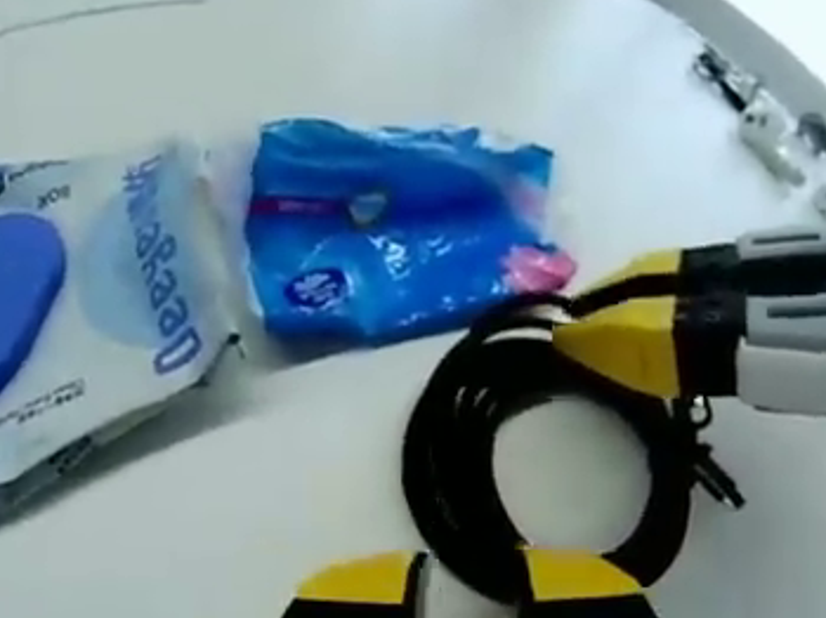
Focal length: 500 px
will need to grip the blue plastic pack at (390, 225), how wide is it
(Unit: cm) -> approx. 7.3 cm
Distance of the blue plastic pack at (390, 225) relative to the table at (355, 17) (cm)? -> approx. 23.2 cm
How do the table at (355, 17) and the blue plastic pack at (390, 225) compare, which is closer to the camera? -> the blue plastic pack
